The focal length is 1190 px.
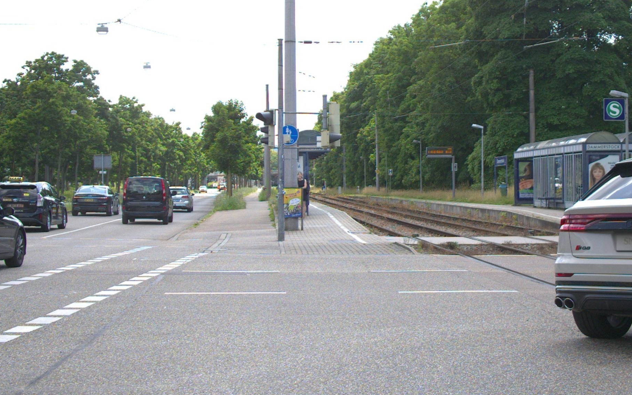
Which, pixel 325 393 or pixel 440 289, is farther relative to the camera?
pixel 440 289

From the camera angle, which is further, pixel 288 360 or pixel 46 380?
pixel 288 360

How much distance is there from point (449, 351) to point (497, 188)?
66.4 meters

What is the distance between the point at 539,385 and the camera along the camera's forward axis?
8.25 meters

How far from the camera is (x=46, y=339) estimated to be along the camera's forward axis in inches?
429

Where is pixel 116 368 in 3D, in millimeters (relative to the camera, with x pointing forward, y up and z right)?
(9196, -1315, -1548)

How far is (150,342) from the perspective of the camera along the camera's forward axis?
10568 millimetres

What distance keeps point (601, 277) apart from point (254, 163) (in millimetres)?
63620

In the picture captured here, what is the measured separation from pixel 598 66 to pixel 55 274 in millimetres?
58752

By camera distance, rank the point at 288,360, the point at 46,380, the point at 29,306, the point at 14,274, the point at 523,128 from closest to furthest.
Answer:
the point at 46,380 → the point at 288,360 → the point at 29,306 → the point at 14,274 → the point at 523,128

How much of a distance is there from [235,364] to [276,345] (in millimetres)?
988

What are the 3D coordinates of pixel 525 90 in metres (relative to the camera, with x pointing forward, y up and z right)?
(73.76, 6.61, 13.03)

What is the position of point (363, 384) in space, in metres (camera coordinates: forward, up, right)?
(8.36, -1.31, 0.34)

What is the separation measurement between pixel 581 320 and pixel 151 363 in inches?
137

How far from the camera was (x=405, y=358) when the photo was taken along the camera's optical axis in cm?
951

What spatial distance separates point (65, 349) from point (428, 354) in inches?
123

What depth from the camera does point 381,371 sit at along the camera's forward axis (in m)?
8.91

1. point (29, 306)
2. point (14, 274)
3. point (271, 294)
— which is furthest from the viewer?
point (14, 274)

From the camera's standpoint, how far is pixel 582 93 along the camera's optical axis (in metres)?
76.4

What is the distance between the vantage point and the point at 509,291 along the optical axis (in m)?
15.4

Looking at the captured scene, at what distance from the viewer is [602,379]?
8412mm

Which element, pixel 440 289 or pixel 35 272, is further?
pixel 35 272

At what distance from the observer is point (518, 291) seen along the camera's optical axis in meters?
15.3
